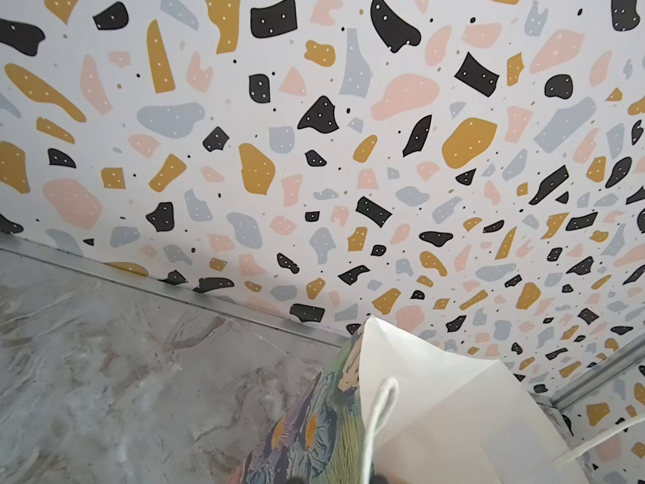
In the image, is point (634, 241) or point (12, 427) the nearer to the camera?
point (12, 427)

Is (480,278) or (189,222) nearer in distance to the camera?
(189,222)

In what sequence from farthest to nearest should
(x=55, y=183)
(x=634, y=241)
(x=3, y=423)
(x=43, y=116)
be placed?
(x=634, y=241) → (x=55, y=183) → (x=43, y=116) → (x=3, y=423)

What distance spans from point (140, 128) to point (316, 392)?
32.5 centimetres

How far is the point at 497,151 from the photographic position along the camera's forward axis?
0.490m

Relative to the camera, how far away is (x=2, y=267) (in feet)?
1.385

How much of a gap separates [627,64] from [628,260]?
333mm

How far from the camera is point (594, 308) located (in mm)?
702

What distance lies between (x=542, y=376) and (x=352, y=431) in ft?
2.688

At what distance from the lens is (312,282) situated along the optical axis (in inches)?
22.92

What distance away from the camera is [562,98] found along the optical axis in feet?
1.515

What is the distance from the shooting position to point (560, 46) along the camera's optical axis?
1.399 feet

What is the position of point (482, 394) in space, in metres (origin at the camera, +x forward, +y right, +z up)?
(0.268, 0.114, -0.102)

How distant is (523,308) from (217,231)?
53.3cm

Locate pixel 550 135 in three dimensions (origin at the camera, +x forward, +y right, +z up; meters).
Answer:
(0.487, 0.282, 0.120)

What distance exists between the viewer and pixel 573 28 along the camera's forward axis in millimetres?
418

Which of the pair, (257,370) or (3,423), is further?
(257,370)

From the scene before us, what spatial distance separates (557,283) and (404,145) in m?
0.390

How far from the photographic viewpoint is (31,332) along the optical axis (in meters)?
0.389

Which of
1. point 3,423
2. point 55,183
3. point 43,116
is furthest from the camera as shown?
point 55,183

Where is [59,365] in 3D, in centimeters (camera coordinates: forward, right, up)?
(37.9, -25.4, -11.3)

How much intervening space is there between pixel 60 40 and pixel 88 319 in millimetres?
251

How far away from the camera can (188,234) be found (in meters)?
0.505
